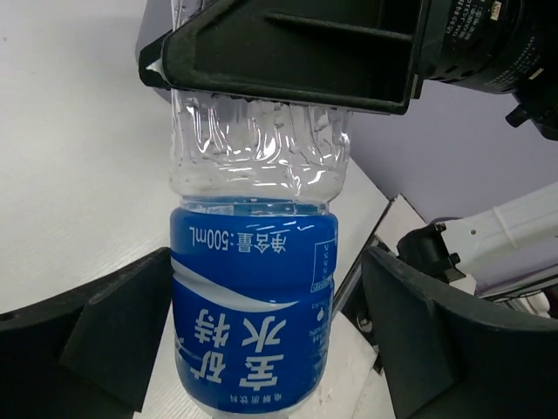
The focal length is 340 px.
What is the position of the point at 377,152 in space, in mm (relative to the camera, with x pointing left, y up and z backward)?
(-212, 137, -749)

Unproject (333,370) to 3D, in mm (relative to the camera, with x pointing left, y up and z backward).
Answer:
(-65, -196, -426)

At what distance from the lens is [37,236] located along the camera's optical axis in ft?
1.016

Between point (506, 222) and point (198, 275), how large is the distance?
42.0 cm

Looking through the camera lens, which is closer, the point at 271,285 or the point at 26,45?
the point at 271,285

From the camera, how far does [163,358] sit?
31.9 centimetres

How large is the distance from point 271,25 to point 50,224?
0.317m

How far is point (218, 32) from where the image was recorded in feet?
0.311

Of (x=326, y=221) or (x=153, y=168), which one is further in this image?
(x=153, y=168)

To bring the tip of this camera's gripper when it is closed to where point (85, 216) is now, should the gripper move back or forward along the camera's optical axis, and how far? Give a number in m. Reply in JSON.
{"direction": "forward", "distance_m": 0.195}

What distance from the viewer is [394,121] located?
0.704m

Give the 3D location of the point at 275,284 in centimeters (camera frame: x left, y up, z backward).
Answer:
(0.2, -2.1, -10.4)

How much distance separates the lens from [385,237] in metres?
0.651

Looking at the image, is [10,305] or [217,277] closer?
[217,277]

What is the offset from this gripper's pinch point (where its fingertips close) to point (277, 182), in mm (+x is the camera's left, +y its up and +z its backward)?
(-5, 27, 38)

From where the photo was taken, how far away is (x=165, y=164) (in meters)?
0.442

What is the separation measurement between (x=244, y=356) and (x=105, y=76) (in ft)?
1.579

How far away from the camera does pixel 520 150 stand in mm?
619

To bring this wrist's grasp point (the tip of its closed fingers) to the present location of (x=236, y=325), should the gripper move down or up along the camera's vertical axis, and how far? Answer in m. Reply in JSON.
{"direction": "down", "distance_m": 0.018}

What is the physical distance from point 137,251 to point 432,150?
59.5cm

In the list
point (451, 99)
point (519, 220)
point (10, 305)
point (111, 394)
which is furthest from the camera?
point (451, 99)

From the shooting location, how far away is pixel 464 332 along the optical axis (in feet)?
0.218

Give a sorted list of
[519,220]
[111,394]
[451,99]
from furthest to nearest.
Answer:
[451,99]
[519,220]
[111,394]

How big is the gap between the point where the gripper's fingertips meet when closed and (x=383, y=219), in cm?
57.5

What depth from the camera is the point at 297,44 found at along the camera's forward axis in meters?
0.104

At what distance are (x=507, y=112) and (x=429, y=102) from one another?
0.439 ft

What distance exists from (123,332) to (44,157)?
0.334 metres
